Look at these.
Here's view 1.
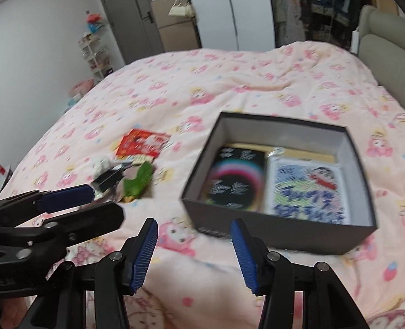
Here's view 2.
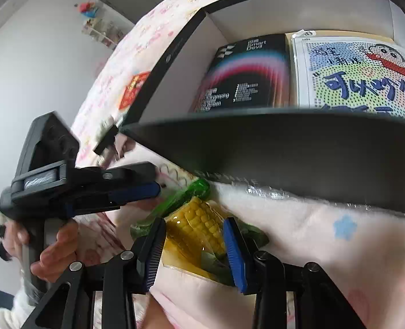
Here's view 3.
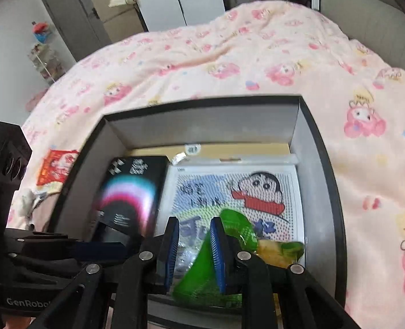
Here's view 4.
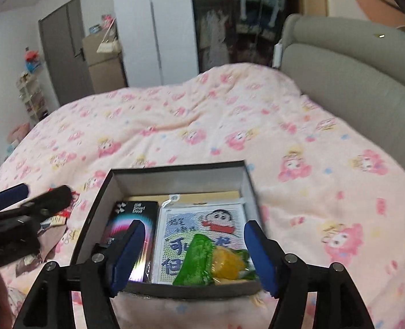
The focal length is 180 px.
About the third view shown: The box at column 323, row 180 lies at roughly 0.138 m from the camera.
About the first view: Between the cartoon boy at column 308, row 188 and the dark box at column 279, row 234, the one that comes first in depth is the dark box.
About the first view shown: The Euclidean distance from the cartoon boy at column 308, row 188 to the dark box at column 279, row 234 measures 0.120 m.
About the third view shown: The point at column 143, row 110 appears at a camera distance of 0.236 m.
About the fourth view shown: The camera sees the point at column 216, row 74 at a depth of 0.901 m.
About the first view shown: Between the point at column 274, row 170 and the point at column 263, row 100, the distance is 0.323 m.
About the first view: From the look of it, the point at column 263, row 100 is 0.545 m from the camera.
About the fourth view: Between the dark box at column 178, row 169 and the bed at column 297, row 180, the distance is 0.256 m.
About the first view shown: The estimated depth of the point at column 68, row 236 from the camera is 0.072 m.
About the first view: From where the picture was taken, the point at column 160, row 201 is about 0.346 m away.
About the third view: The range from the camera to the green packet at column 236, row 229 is 0.138 m.
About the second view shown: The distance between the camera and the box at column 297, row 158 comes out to 0.080 m.
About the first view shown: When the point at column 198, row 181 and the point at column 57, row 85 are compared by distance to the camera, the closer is the point at column 198, row 181.
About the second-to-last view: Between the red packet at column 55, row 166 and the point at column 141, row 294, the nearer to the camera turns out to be the point at column 141, row 294.
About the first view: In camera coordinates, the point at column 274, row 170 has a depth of 0.327 m.
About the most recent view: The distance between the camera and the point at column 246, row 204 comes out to 0.349 m.
